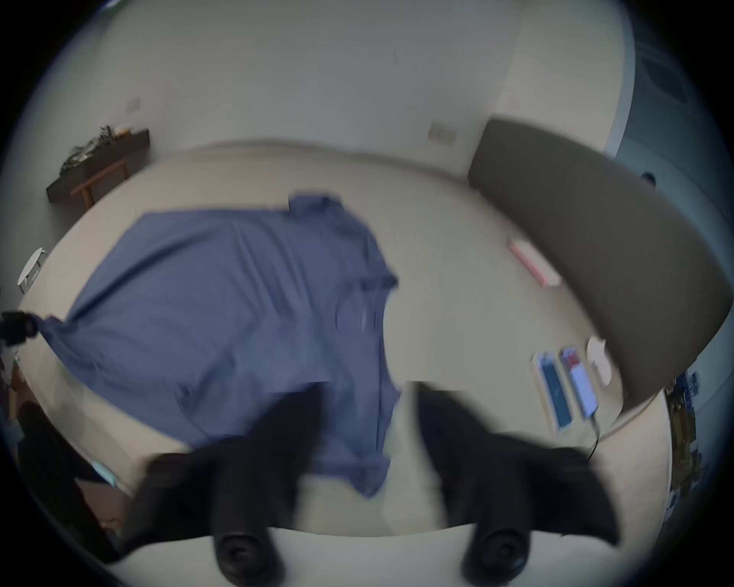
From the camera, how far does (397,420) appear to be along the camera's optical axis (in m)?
0.215

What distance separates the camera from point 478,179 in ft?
3.632

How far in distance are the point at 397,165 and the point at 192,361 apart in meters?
1.105

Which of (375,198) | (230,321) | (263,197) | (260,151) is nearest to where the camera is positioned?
(230,321)

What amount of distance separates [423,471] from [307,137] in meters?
1.463

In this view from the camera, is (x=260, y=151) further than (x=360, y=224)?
Yes

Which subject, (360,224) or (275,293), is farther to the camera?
(360,224)

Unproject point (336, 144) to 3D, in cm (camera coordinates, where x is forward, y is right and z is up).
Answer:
(109.0, -17.6, 88.8)

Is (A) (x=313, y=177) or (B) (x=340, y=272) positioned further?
(A) (x=313, y=177)

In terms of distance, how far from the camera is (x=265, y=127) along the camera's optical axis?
0.949 m

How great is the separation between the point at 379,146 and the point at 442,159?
421 mm

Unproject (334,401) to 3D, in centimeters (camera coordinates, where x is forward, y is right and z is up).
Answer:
(21.7, -3.5, -11.7)

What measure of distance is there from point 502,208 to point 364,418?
1.134 m

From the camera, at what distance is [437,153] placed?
1.147 metres

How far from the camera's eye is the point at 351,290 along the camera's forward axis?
1.095ft

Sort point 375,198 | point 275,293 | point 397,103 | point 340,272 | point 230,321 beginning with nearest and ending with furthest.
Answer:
point 230,321, point 275,293, point 340,272, point 375,198, point 397,103

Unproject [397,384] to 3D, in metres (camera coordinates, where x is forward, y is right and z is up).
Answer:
(0.245, 0.037, -0.108)

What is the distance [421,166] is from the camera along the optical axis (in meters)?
1.072

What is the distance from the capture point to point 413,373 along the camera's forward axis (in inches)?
10.18

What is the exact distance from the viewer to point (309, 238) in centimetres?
40.2

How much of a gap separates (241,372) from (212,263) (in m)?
0.209

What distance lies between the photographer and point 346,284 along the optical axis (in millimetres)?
340

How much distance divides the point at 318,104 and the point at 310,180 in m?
0.762
